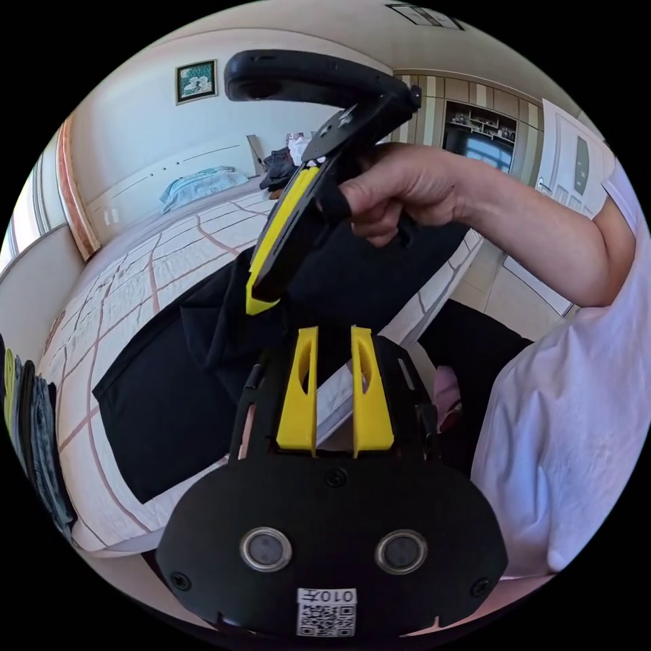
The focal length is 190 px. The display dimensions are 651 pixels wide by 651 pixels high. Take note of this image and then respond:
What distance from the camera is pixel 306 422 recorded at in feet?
0.22

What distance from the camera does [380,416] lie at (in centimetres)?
6.9

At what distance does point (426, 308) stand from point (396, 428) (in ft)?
1.18

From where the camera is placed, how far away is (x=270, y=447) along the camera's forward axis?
5.9cm

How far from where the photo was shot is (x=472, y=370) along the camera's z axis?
14.88 inches

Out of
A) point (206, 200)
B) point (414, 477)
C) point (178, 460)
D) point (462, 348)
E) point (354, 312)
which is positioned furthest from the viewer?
point (206, 200)

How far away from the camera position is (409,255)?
35.6 cm

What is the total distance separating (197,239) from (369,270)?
55.9cm

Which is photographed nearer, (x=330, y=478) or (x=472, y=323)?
(x=330, y=478)

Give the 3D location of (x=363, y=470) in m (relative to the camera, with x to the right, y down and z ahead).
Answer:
(0.011, 0.042, 0.048)

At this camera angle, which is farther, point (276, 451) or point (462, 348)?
point (462, 348)

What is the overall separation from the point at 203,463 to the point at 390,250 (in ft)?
1.48

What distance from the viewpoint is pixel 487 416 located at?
0.25 metres

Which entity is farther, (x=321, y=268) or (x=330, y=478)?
(x=321, y=268)

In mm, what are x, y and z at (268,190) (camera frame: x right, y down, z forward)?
(-280, -674, 739)

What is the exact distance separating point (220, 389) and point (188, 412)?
5.0 cm

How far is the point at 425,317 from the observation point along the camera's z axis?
0.37m

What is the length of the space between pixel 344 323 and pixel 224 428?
199 mm

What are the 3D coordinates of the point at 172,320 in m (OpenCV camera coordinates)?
(-0.245, -0.018, 0.244)

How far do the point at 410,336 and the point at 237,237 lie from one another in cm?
50.7

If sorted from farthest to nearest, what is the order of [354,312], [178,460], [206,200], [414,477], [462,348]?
1. [206,200]
2. [462,348]
3. [354,312]
4. [178,460]
5. [414,477]

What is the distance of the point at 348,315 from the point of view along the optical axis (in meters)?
0.27

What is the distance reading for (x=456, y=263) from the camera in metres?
0.45
